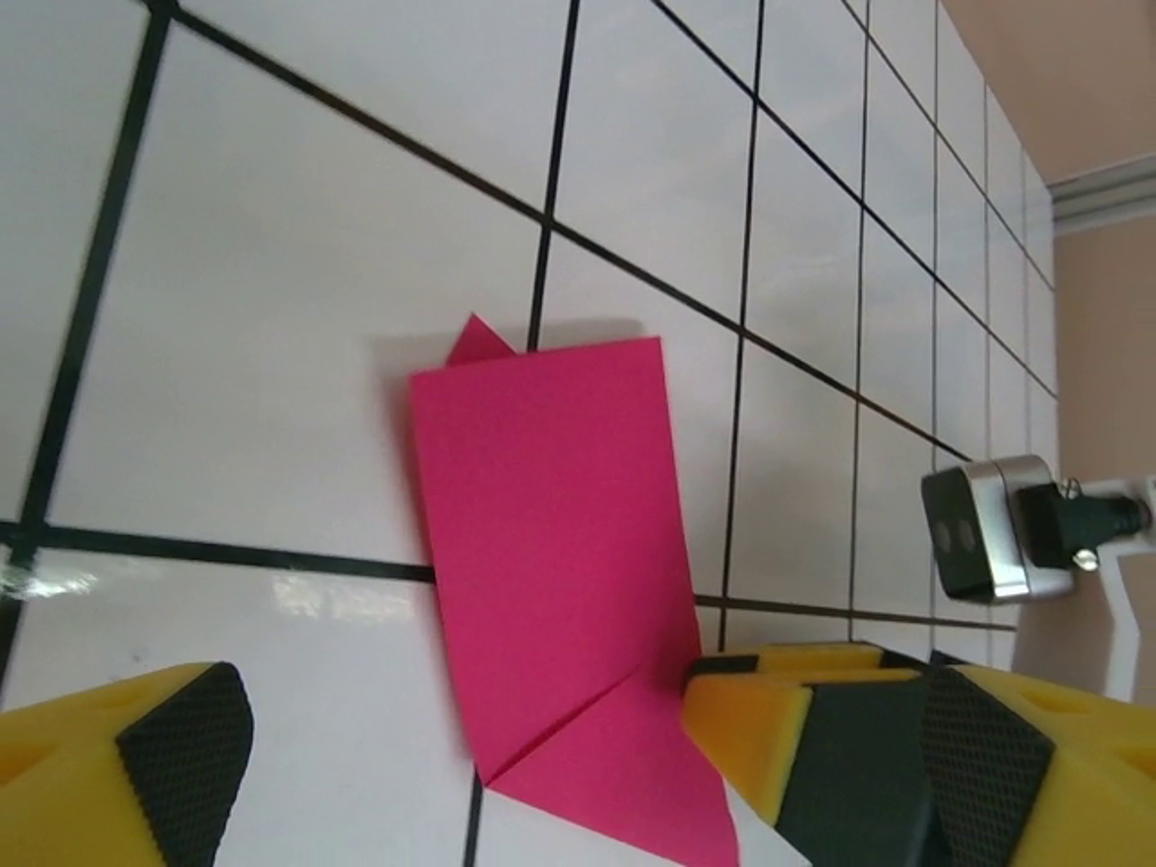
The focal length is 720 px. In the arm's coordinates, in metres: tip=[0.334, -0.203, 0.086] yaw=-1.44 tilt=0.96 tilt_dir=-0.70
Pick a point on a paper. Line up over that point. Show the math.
Paper: pixel (544, 447)
Where the gripper would land: (314, 635)
Error right in the picture ≈ 0.060 m
Error up in the picture ≈ 0.044 m
Picture right, in the arm's axes = (cos(yaw), sin(yaw)) = (cos(-1.44), sin(-1.44)) = (0.130, -0.991)
Picture up, in the arm's axes = (-sin(yaw), cos(yaw)) = (0.991, 0.130)
Move = error right × picture right + error up × picture up = 0.060 × (0.130, -0.991) + 0.044 × (0.991, 0.130) = (0.051, -0.054) m
Target = tip + move = (0.334, -0.203) + (0.051, -0.054) = (0.385, -0.257) m
Distance to move = √(0.051² + (-0.054)²) = 0.074 m
Already lined up (within 0.02 m)? 0.074 ≥ 0.02, so no
